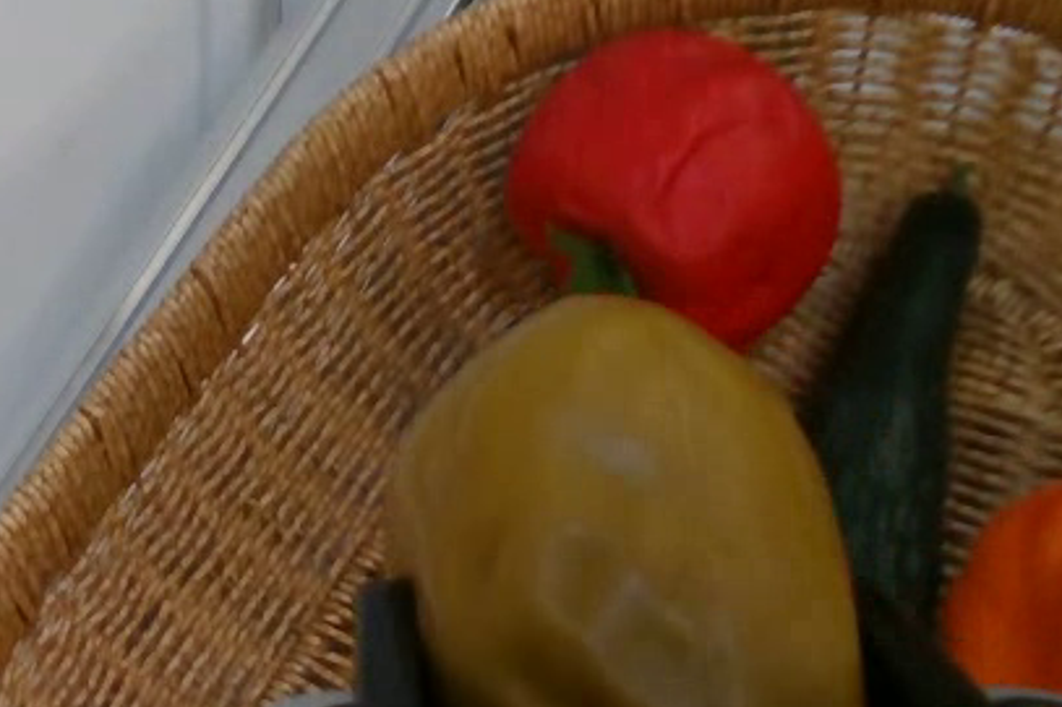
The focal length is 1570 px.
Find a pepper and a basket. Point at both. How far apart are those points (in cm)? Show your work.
Pepper: pixel (677, 181), depth ≈ 36.3 cm
Basket: pixel (165, 575), depth ≈ 37.5 cm
Difference across the image ≈ 15.0 cm
Depth difference = 37.5 - 36.3 = 1.2 cm
Straight-line distance = √(difference across the image² + depth difference²) = √(15.0² + 1.2²) = 15.0 cm
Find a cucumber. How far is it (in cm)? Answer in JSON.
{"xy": [872, 416], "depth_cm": 35.1}
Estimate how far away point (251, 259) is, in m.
0.384
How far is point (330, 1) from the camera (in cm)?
58.5
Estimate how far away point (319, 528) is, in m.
0.398
